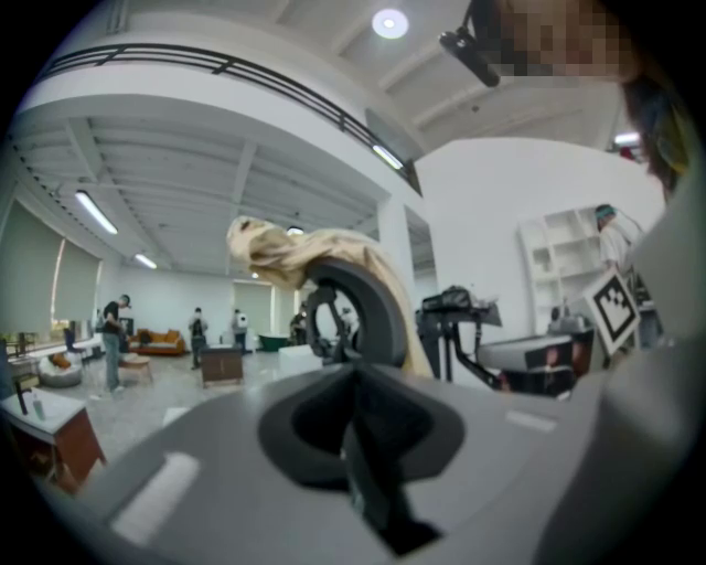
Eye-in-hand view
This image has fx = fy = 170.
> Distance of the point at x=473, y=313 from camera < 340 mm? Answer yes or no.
no
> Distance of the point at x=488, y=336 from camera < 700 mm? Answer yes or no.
no
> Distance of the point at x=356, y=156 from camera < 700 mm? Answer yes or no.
no
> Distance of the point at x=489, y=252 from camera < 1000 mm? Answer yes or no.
no
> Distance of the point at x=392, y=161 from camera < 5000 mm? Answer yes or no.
yes
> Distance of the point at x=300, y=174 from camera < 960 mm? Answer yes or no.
no
